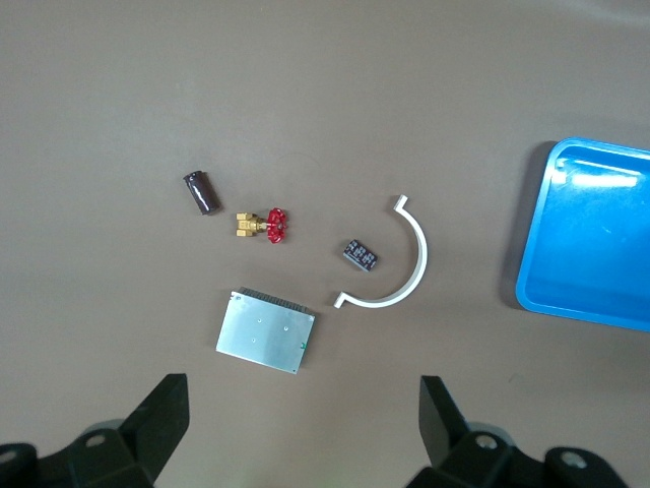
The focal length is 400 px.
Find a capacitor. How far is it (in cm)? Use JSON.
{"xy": [201, 192], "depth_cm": 57.6}
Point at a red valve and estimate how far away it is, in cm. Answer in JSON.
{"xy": [271, 223], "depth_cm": 56.6}
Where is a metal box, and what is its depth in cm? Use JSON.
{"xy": [267, 331], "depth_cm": 59.7}
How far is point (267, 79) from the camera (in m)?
0.579
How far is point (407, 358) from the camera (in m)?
0.642
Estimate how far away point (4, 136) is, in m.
0.588
